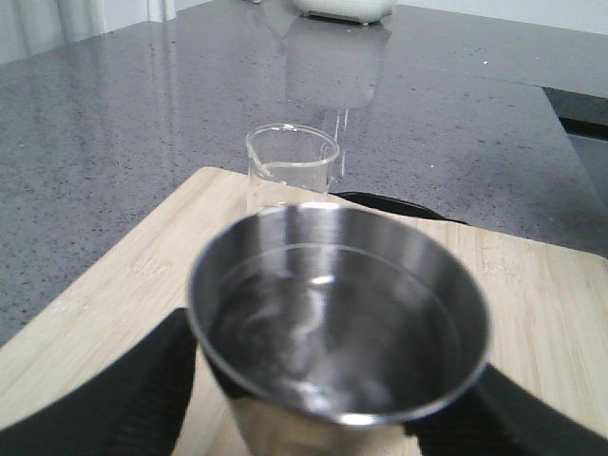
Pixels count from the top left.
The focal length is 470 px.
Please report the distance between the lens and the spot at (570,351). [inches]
9.0

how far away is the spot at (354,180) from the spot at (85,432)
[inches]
13.3

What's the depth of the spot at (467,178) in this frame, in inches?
16.5

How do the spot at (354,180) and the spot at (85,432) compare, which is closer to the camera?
spot at (85,432)

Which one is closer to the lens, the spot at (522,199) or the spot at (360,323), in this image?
spot at (360,323)

